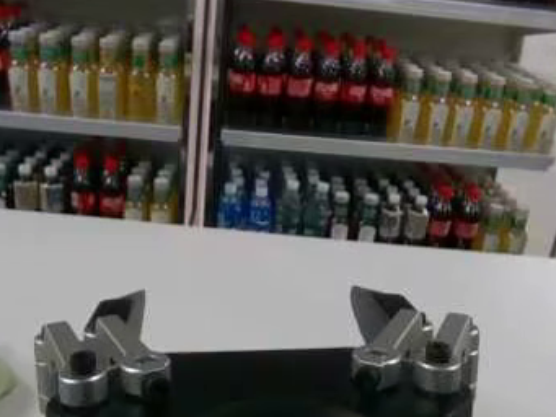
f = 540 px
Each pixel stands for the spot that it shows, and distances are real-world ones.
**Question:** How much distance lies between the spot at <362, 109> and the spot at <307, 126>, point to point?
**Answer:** 0.5 ft

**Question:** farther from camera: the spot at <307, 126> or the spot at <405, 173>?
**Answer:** the spot at <405, 173>

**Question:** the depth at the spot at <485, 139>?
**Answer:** 4.8 ft

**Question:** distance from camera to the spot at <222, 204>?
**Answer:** 4.7 ft

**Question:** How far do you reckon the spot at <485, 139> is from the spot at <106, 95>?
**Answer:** 3.3 ft

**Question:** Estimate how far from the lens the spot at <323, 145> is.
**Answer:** 4.6 ft

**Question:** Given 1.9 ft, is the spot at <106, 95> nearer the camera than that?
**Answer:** no

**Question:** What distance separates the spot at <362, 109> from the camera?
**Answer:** 4.7 ft

